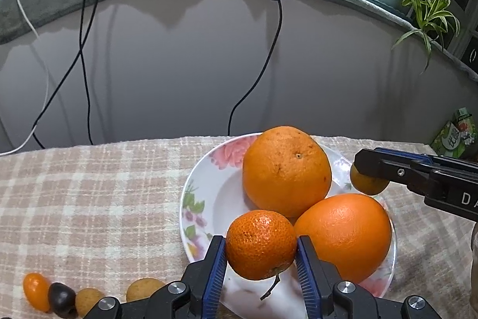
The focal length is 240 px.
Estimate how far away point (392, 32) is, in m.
0.342
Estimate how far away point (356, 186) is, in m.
0.174
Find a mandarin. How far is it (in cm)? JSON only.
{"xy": [260, 245], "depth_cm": 10.3}
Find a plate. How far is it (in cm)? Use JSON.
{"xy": [203, 195], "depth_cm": 17.3}
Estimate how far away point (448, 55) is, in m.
0.398
